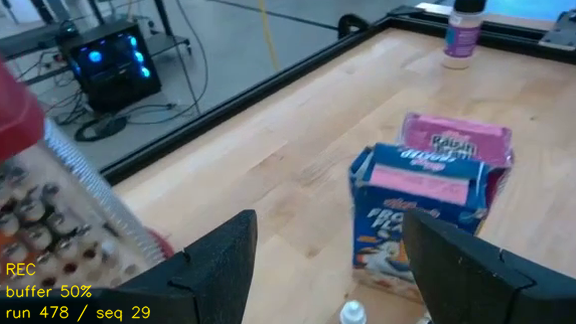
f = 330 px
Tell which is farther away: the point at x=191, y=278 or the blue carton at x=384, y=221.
The blue carton at x=384, y=221
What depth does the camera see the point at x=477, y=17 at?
Approx. 47.7 cm
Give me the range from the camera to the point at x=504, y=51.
Approx. 55.7 cm
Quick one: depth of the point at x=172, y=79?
Approx. 267.3 cm
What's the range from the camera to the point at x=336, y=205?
Approx. 34.1 cm
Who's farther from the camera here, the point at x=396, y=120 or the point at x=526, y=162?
The point at x=396, y=120
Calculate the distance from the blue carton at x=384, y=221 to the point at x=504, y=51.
Approx. 52.6 cm
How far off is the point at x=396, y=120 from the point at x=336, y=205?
Approx. 17.1 cm
